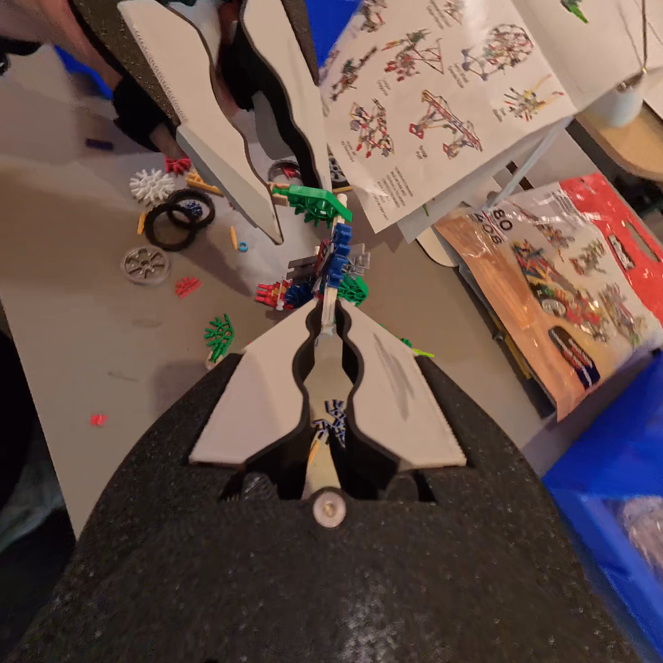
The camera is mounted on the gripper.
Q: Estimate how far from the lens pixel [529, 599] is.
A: 4.1 centimetres from the camera.
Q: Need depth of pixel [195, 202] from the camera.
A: It's about 27.5 centimetres away.
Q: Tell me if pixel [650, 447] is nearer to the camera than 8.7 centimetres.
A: no
